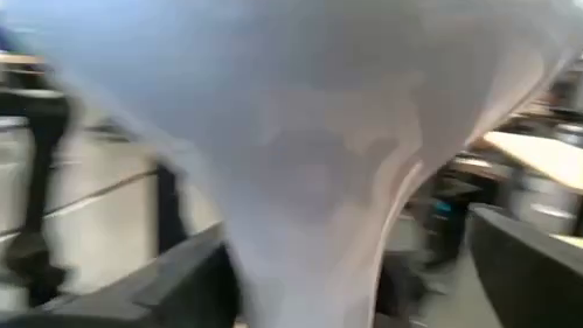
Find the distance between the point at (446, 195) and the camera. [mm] 2213 millimetres
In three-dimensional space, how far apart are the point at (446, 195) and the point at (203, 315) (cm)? 235.0 centimetres
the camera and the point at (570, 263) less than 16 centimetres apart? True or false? true
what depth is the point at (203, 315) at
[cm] 7.7 centimetres
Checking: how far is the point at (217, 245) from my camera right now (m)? 0.083 metres
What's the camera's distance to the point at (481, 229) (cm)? 9.2 centimetres
